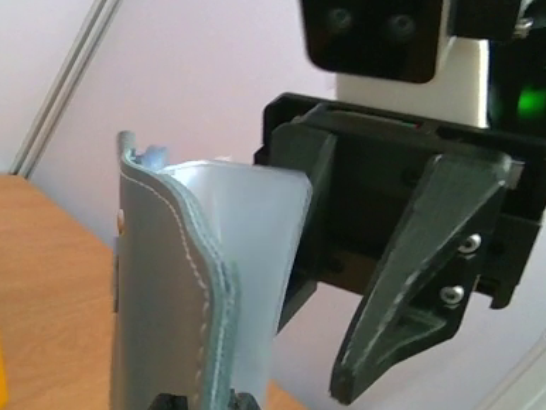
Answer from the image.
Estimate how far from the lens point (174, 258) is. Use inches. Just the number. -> 3.9
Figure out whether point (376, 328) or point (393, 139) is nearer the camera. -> point (376, 328)
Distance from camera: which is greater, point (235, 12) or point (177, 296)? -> point (235, 12)
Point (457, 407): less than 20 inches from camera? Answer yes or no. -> no
